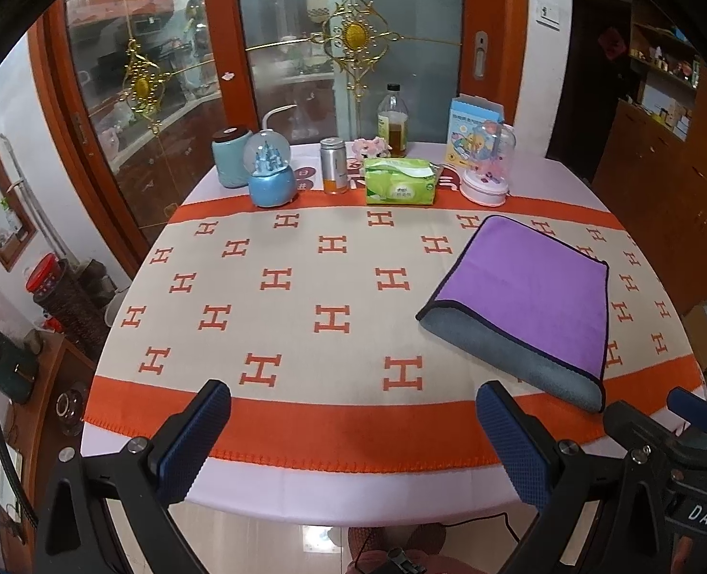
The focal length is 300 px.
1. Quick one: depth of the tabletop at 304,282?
43.7cm
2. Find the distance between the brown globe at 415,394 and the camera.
There isn't a brown globe in this view.
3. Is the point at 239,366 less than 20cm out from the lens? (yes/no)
No
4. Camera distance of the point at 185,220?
57.6cm
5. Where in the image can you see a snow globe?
272,177
